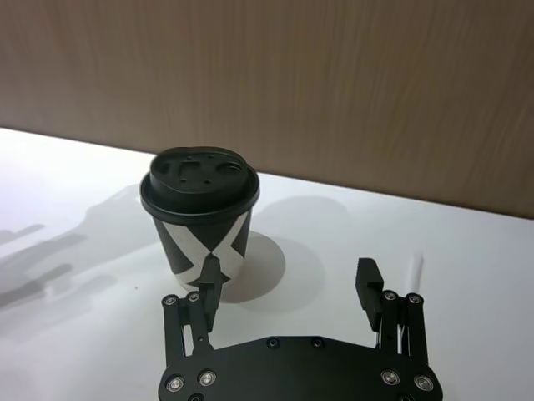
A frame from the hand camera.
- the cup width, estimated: 7.7 cm
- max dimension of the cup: 11.6 cm
